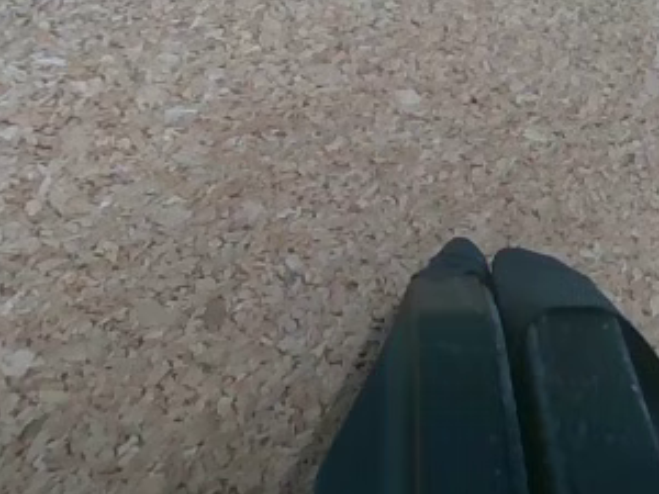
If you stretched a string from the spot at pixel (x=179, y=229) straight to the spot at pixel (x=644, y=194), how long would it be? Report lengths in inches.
About 2.5in.
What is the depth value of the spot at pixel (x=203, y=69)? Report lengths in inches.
Somewhere near 4.8in.
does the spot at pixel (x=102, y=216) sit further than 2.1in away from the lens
yes
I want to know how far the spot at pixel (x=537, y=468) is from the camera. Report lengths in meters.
Around 0.063m.
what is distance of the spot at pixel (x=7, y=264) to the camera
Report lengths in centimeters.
About 10.3cm.
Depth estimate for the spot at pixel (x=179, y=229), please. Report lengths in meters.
That's 0.108m.
